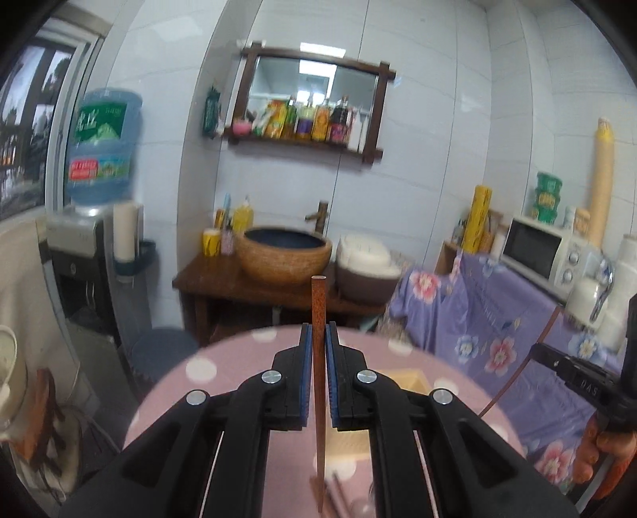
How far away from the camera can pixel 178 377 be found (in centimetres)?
40.5

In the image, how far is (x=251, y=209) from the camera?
44.31 inches

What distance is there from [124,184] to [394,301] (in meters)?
1.092

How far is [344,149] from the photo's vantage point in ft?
3.350

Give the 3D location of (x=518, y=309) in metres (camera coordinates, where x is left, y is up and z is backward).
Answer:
(-0.764, -0.160, -0.696)

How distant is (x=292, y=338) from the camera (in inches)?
24.24

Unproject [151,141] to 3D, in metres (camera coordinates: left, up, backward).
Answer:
(0.610, 0.456, -0.645)

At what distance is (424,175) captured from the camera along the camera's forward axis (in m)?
1.167

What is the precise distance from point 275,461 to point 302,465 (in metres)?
0.043

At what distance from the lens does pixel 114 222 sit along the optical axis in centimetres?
53.1

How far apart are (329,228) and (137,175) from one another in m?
0.938

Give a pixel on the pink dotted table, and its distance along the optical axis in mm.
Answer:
(223, 359), 492 mm

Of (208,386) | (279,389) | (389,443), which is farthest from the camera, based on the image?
(208,386)

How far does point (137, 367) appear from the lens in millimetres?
651

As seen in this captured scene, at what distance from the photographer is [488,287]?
896mm

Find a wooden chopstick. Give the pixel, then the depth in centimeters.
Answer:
(317, 303), 11.3 centimeters

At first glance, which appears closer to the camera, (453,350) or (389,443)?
(389,443)

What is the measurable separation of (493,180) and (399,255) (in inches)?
30.03

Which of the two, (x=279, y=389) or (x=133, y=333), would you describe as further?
(x=133, y=333)

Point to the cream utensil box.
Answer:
[414, 381]
